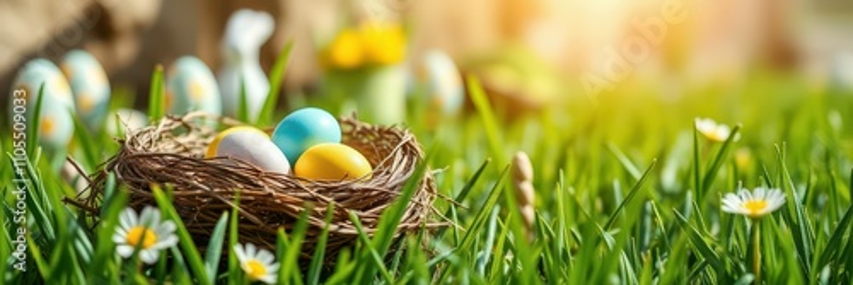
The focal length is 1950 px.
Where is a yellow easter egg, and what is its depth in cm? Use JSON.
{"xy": [331, 162], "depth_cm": 126.1}
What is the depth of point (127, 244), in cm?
115.8
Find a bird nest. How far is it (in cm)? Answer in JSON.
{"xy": [270, 188], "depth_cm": 120.8}
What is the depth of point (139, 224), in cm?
117.1
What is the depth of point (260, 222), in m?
1.201
